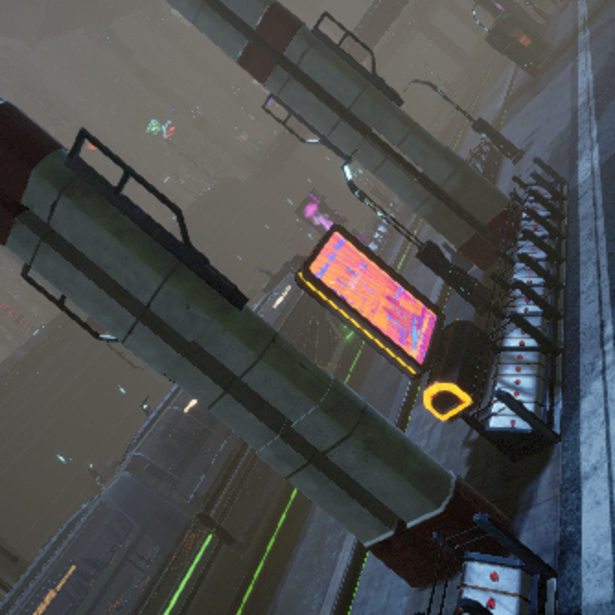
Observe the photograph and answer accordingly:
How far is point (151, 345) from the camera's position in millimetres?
9579

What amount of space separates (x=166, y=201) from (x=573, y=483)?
7301mm

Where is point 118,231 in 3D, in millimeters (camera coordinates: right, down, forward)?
(-2818, -1161, 8522)

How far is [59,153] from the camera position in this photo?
856 cm

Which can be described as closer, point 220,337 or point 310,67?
point 220,337

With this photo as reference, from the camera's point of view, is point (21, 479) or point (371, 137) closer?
point (371, 137)

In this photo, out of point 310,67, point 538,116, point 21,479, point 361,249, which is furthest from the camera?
point 21,479

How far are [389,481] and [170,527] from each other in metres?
12.2

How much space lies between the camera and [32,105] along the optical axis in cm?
6176

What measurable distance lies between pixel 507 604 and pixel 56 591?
12.3m

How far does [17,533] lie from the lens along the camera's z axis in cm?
3164

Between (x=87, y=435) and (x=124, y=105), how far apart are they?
166 feet

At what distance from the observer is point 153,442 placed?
38509mm

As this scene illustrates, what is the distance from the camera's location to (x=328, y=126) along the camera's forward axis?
58.3 ft

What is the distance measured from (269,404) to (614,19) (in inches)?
1143

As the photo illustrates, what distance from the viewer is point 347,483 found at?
9.97m

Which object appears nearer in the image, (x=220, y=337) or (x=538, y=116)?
(x=220, y=337)

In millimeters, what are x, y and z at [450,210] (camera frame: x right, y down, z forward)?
(4292, -3023, 18025)

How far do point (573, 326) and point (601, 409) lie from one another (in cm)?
280

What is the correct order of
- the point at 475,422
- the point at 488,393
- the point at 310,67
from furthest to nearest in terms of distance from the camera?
the point at 310,67
the point at 488,393
the point at 475,422

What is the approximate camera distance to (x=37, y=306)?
61.5m

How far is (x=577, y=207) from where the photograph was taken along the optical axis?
1637cm

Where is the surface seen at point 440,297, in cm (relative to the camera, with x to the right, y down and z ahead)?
(500, -50, 2279)
